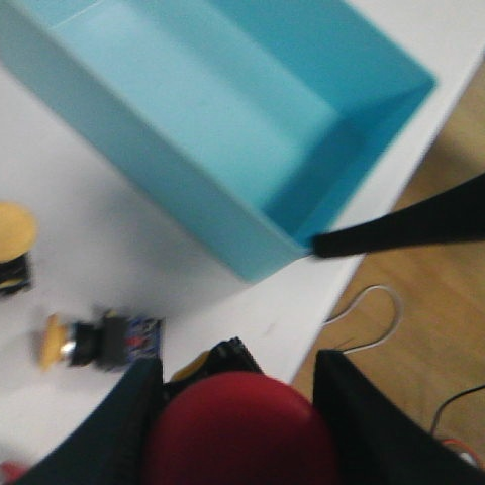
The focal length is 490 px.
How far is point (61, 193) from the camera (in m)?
0.391
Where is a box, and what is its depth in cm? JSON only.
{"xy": [249, 113], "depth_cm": 47.3}
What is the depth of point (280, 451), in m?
0.092
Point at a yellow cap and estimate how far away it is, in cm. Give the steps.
Location: (2, 229)
Endpoints: (1, 202), (1, 262)
Span in pixels = 262 - 202 = 60 px
Physical span ~ 3.5 cm
Depth = focal length * physical span / span in pixels = 490 * 3.5 / 60 = 28.6 cm
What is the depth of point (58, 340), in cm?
32.8
